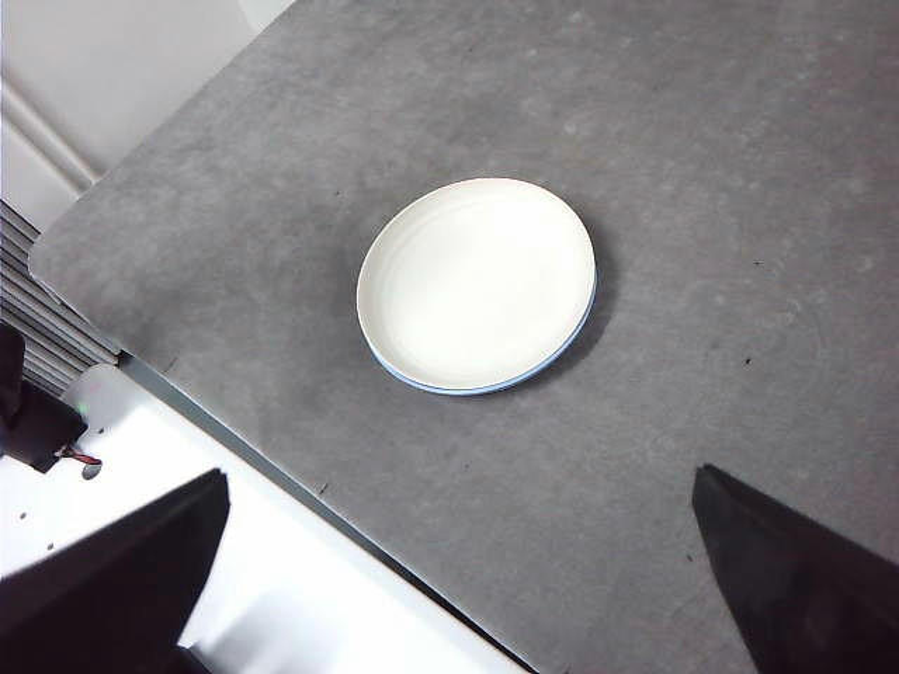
The white plate at column 475, row 288, relative to the gripper: left side or right side?

right

How far forward until the jaws are level with the white plate at column 475, row 288?

41.6 cm

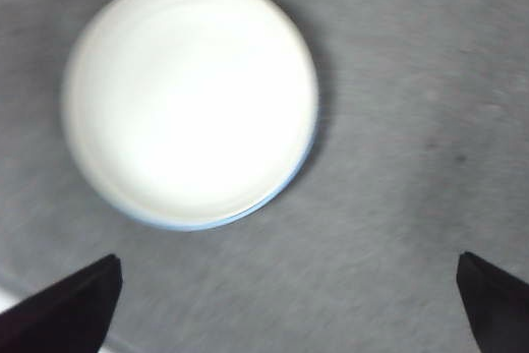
The white plate at column 189, row 98, relative to the gripper: left side or right side?

left

How far forward until the jaws are level with the white plate at column 189, row 98?

28.0 cm

